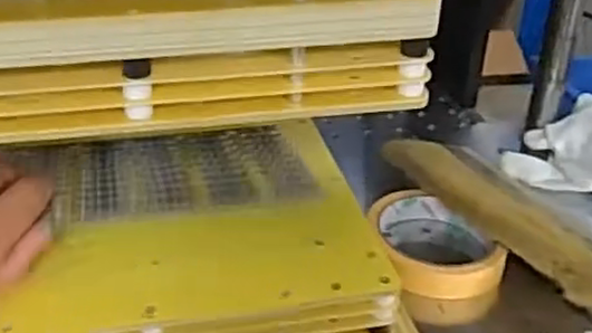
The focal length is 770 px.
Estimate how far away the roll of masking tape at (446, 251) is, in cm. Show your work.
Edges: (373, 203), (493, 290)
Real size ≈ 10.2 cm
Size in the image = √((493 − 373)² + (290 − 203)²) = 148 px
Distance = focal length × real size / size in the image = 770 × 10.2 / 148 = 53.1 cm
